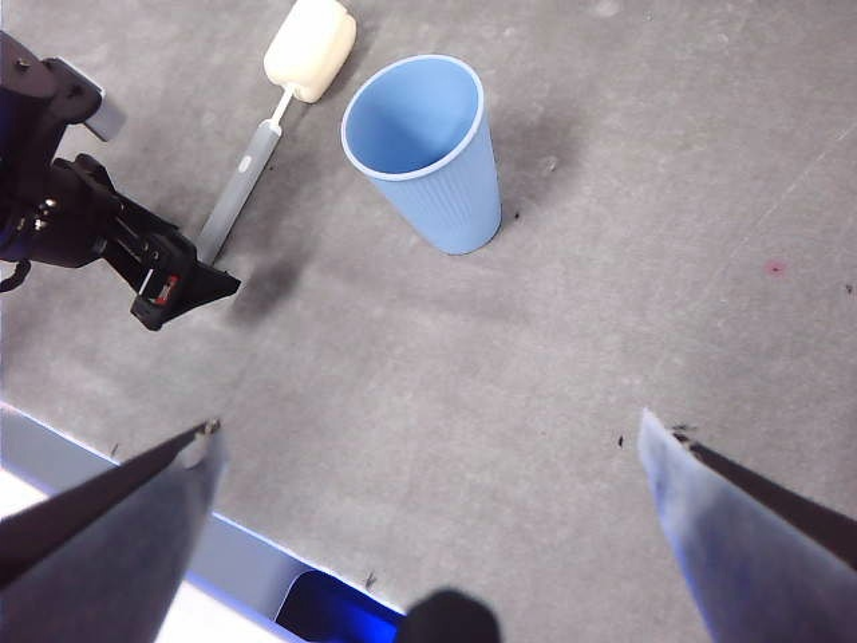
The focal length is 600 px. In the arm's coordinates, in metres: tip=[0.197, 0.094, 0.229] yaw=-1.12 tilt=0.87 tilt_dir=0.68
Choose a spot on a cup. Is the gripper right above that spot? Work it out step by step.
Cup: pixel (429, 148)
Spot straight below the gripper: (545, 550)
Offset right in the picture ≈ -0.053 m
Offset up in the picture ≈ 0.248 m
Picture right, in the arm's axes = (cos(yaw), sin(yaw)) = (cos(-1.12), sin(-1.12)) = (0.436, -0.900)
Picture up, in the arm's axes = (-sin(yaw), cos(yaw)) = (0.900, 0.436)
Move = offset right × picture right + offset up × picture up = -0.053 × (0.436, -0.900) + 0.248 × (0.900, 0.436) = (0.200, 0.156) m
Goal = tip + move = (0.197, 0.094) + (0.200, 0.156) = (0.397, 0.250) m
Distance to move = √(0.200² + 0.156²) = 0.254 m
Lined up (within 0.02 m)? 0.254 ≥ 0.02, so no
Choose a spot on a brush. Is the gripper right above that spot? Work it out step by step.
Brush: pixel (249, 166)
Spot straight below the gripper: (545, 550)
Offset right in the picture ≈ -0.213 m
Offset up in the picture ≈ 0.293 m
Picture right, in the arm's axes = (cos(yaw), sin(yaw)) = (cos(-1.12), sin(-1.12)) = (0.436, -0.900)
Picture up, in the arm's axes = (-sin(yaw), cos(yaw)) = (0.900, 0.436)
Move = offset right × picture right + offset up × picture up = -0.213 × (0.436, -0.900) + 0.293 × (0.900, 0.436) = (0.171, 0.319) m
Goal = tip + move = (0.197, 0.094) + (0.171, 0.319) = (0.368, 0.413) m
Distance to move = √(0.171² + 0.319²) = 0.362 m
Lined up (within 0.02 m)? 0.362 ≥ 0.02, so no
